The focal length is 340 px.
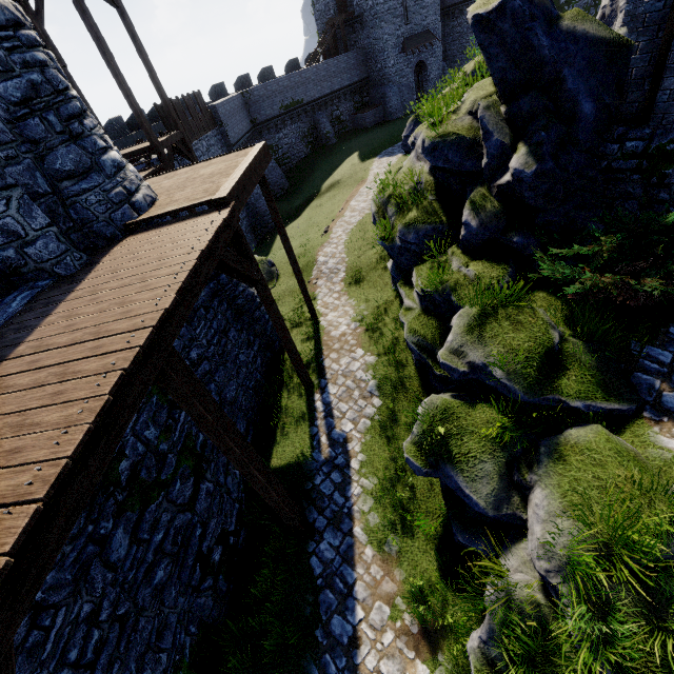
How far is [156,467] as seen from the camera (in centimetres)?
624

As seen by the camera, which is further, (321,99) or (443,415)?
(321,99)

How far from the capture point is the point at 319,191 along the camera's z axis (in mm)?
28594

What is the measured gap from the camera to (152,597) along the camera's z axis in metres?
5.40

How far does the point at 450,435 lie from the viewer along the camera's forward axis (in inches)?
245

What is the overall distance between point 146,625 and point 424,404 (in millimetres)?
5845

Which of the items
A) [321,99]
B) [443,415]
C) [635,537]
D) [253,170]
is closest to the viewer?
[635,537]

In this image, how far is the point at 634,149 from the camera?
655cm

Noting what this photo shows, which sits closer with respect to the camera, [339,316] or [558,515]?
[558,515]

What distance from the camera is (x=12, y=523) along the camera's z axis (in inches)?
87.8

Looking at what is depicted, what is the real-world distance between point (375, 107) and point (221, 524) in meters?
42.7

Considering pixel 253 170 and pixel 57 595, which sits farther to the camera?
pixel 253 170

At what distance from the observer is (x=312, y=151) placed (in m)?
36.2

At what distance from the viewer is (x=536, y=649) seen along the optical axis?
14.0 ft

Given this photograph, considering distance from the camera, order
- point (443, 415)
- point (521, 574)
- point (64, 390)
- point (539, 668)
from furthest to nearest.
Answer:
point (443, 415)
point (521, 574)
point (539, 668)
point (64, 390)

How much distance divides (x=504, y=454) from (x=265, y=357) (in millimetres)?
7839

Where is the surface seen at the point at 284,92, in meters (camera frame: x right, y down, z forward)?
(-4.90, -23.01, 31.67)

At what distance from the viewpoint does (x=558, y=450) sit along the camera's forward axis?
524cm

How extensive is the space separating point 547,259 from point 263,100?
3303cm

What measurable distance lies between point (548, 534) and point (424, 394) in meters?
4.40

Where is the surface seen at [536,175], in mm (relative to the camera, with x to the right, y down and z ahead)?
(3949, -3199, 6668)

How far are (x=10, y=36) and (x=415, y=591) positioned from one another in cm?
1202

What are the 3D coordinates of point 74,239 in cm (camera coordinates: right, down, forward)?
(-500, -186, 642)
